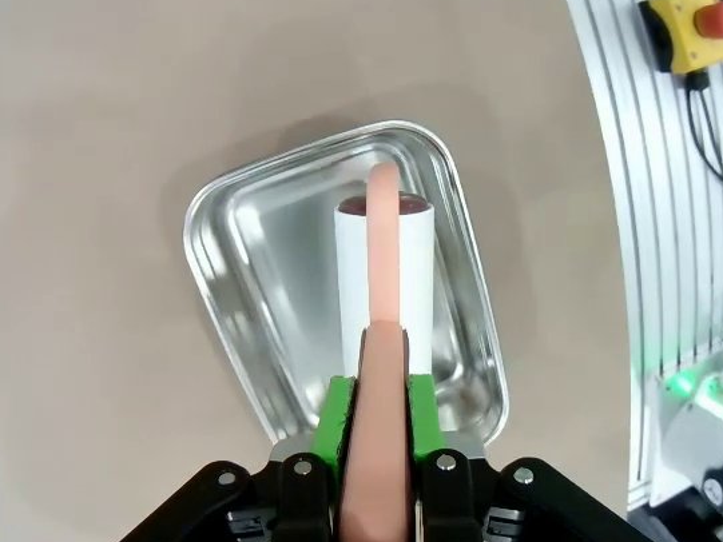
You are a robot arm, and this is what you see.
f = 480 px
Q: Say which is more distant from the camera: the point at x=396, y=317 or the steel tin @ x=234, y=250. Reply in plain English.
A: The steel tin @ x=234, y=250 is deeper.
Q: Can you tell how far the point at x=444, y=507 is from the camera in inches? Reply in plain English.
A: Looks like 3.5 in.
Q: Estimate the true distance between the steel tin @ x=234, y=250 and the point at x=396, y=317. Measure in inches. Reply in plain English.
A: About 5.1 in.
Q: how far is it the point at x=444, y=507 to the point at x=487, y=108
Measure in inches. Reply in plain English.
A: That's roughly 9.0 in.
